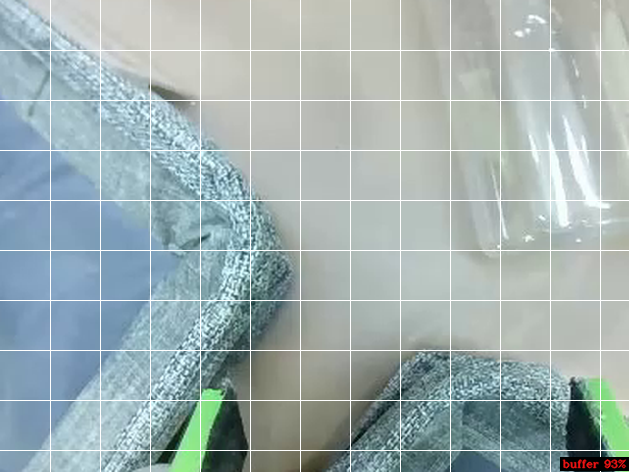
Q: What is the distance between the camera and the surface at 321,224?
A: 26.3 cm
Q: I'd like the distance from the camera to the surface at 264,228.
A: 17.1 cm
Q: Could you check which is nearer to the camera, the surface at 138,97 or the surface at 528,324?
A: the surface at 138,97
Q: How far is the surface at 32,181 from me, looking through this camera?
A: 25.5 cm
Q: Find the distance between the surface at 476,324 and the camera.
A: 25.8 cm
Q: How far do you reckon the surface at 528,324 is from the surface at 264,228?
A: 14.7 cm
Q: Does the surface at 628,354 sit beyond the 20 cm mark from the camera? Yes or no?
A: yes
